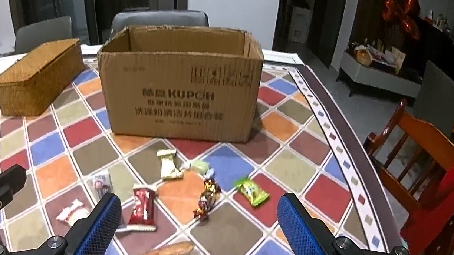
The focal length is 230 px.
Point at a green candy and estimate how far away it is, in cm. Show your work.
Location: (252, 191)
Endpoints: (239, 179), (263, 203)
Size in pixels = sqrt((263 - 239)**2 + (203 - 179)**2) = 34 px
True size ~ 4.6 cm
Distance from the camera = focal length * true size / size in pixels = 230 * 4.6 / 34 = 31.1 cm
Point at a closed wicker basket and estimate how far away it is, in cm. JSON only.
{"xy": [38, 76], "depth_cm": 39.6}
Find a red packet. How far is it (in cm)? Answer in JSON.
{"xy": [143, 205], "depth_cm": 26.1}
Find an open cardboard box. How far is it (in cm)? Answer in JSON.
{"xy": [181, 90], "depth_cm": 31.4}
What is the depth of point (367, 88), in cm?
201.6
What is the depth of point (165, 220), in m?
0.27
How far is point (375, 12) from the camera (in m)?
1.68
